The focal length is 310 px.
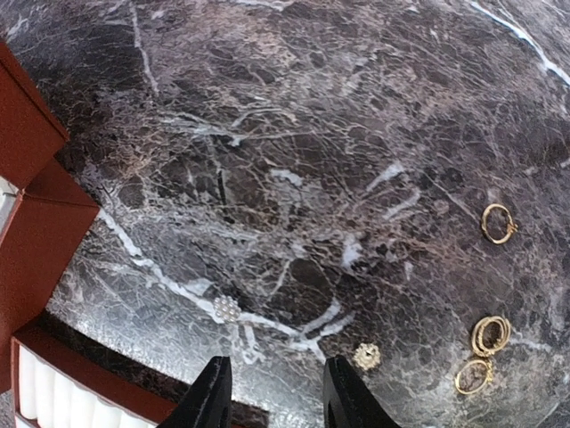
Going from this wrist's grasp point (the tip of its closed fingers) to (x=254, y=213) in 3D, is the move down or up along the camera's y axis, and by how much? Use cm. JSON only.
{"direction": "up", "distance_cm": 5.2}

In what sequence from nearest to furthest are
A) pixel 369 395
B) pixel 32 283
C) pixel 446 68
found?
pixel 369 395 → pixel 32 283 → pixel 446 68

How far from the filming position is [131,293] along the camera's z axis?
143 mm

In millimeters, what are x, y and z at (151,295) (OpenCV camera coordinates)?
(-63, 41, 143)

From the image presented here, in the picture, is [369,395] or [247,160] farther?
[247,160]

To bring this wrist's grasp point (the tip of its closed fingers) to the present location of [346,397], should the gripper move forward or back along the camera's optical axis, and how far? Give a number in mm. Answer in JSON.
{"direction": "back", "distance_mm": 25}

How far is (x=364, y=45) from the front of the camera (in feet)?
0.487

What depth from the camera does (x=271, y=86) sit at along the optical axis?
149mm

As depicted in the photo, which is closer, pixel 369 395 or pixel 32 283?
pixel 369 395

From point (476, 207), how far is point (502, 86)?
84 millimetres

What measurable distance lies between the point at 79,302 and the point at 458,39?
0.277 meters

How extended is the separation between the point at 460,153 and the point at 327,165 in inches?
2.96

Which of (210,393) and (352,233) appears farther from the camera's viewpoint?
(352,233)

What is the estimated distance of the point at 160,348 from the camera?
5.53 inches

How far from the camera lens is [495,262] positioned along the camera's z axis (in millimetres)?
136

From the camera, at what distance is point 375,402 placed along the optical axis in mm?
64

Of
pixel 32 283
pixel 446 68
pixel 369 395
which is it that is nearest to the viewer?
pixel 369 395

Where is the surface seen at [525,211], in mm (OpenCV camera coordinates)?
(145, -2, 137)

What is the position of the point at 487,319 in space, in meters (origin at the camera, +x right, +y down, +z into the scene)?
(0.114, 0.057, 0.132)

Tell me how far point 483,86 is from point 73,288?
268mm

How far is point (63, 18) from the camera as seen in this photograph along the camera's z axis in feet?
0.532

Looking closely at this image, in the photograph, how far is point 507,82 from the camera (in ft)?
0.471

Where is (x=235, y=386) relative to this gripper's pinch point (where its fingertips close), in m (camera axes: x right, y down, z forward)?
(-0.021, 0.035, 0.044)

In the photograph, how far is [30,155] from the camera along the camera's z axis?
0.272 ft

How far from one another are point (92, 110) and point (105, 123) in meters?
0.016

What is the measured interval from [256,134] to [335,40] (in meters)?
0.072

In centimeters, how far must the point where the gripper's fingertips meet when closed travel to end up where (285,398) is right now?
5.9
